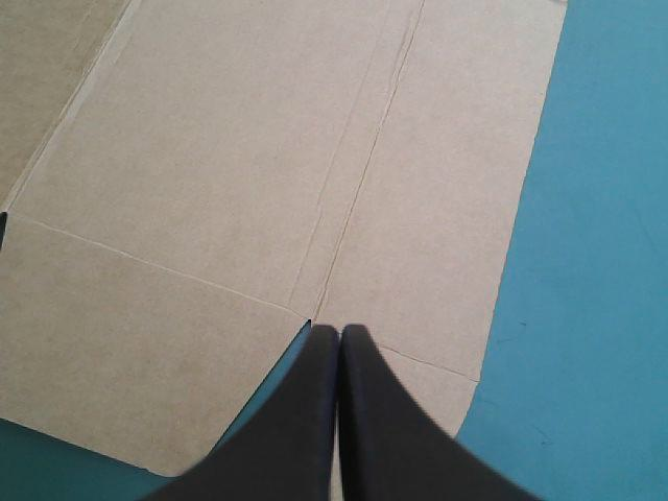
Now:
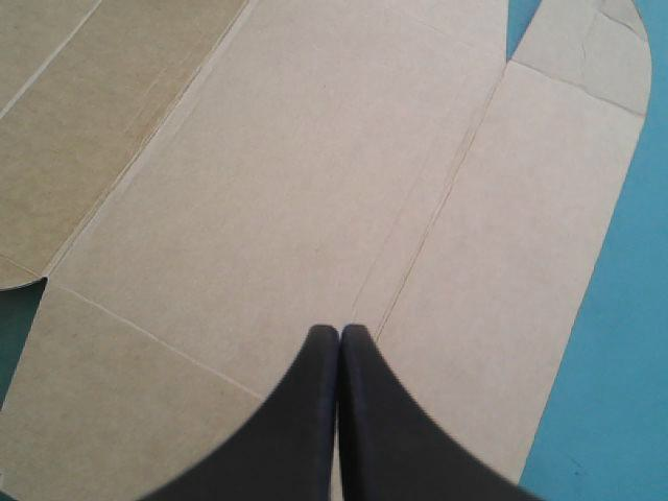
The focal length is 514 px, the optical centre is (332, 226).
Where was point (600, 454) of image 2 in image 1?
[565, 421]
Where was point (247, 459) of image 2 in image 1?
on the gripper
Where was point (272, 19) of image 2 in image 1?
out of view
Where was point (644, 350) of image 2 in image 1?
[608, 320]
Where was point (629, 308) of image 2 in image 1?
[595, 279]
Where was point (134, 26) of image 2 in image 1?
out of view
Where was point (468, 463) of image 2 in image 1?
on the gripper
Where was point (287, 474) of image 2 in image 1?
on the gripper
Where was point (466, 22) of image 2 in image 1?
out of view
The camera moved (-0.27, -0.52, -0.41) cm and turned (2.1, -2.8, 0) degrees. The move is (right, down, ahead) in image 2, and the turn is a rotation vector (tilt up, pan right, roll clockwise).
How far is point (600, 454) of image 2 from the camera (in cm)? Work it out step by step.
Match in image 1: (565, 421)
Lens distortion: small
Without the rotation = (565, 421) rotated by (-2.1, 2.8, 0) degrees = (600, 448)
Parallax in y = 448 - 454 = -6 px, too small to triangulate
Depth ≈ 28.2 cm
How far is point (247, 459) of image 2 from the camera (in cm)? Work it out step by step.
Match in image 1: it moves with the camera, so can't triangulate
Depth ≈ 6.8 cm
